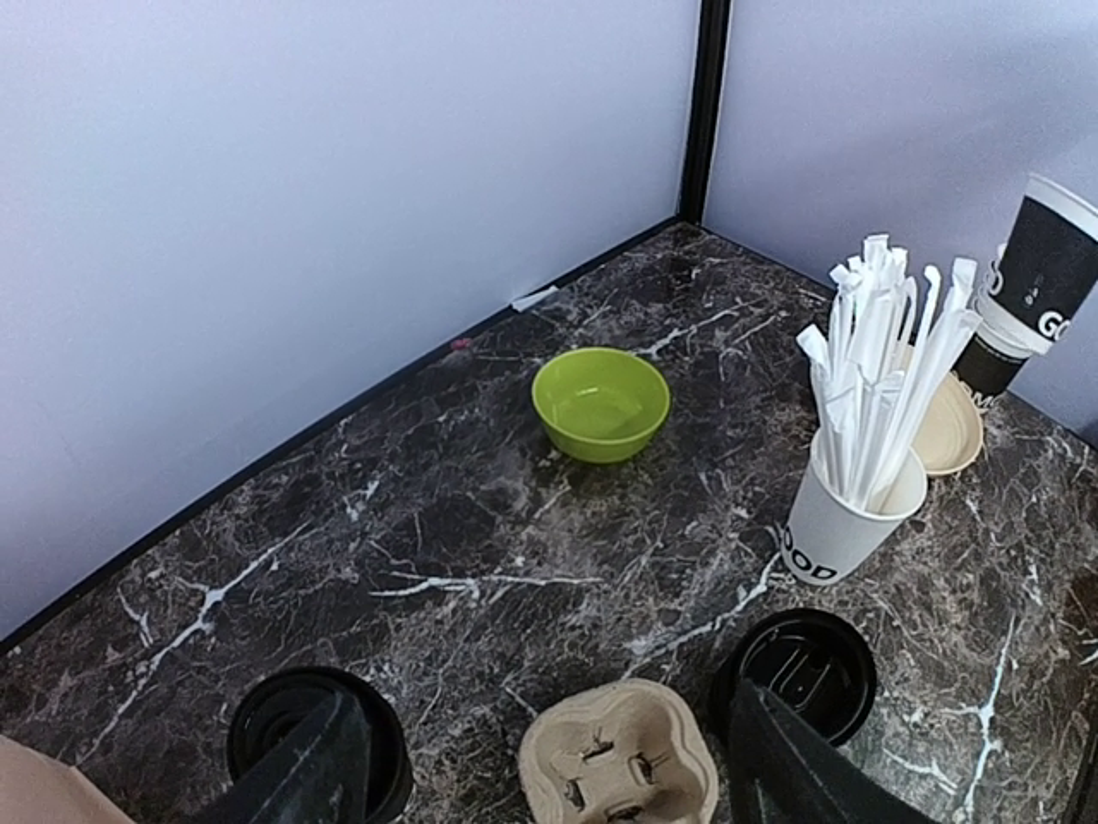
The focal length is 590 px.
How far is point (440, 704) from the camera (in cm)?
35.2
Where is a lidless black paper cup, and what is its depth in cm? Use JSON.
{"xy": [1035, 244], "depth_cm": 29.0}
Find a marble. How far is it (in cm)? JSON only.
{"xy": [424, 550], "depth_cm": 43.7}
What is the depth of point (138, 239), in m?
0.343
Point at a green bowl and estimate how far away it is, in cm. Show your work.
Position in the image: (601, 399)
Endpoints: (536, 405), (669, 405)
Apparent span = 669 − 536 = 133 px
True span ≈ 11.1 cm
Distance = focal length × true span ÷ apparent span = 590 × 11.1 ÷ 133 = 49.2 cm
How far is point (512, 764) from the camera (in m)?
0.324
